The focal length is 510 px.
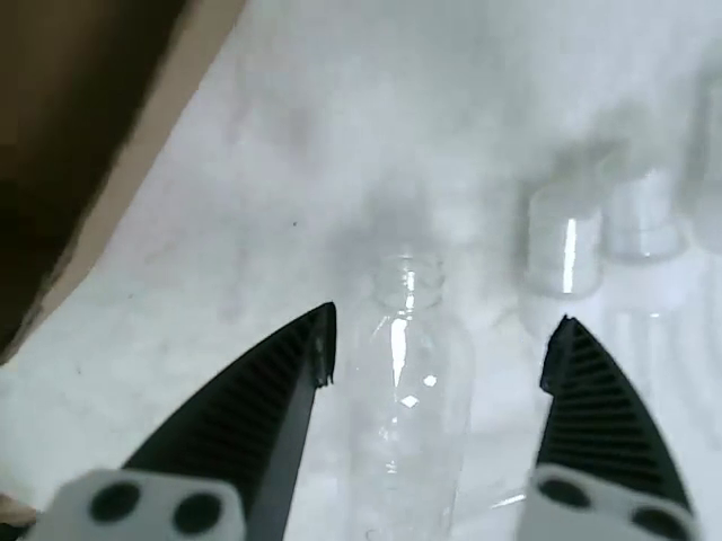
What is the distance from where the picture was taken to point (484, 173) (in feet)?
0.478

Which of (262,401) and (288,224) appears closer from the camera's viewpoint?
(262,401)

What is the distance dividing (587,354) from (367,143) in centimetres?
8.0

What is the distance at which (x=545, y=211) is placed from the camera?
149mm

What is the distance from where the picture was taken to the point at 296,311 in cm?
17.4

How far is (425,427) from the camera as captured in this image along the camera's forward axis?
19.3 cm

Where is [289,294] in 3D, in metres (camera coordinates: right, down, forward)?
(-0.027, 0.008, 0.170)

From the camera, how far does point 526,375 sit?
175 millimetres

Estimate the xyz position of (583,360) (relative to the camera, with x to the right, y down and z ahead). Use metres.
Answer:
(0.045, 0.019, 0.107)

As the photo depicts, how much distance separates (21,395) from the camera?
19.3 centimetres

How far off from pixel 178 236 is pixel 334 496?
128mm

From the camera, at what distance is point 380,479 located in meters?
0.208

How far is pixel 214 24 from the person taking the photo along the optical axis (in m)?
0.131

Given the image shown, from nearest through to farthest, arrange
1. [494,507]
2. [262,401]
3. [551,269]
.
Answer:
[262,401] → [551,269] → [494,507]

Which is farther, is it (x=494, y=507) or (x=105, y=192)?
(x=494, y=507)

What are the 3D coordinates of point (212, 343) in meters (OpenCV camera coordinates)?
(-0.056, 0.026, 0.180)

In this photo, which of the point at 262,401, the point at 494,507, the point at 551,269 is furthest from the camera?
the point at 494,507

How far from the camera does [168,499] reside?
0.072m

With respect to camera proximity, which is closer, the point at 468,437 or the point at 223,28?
the point at 223,28

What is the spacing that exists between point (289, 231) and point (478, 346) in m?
0.074

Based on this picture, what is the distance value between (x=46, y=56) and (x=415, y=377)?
14.8 cm

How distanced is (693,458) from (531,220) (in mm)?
117

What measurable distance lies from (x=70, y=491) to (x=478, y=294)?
0.121m
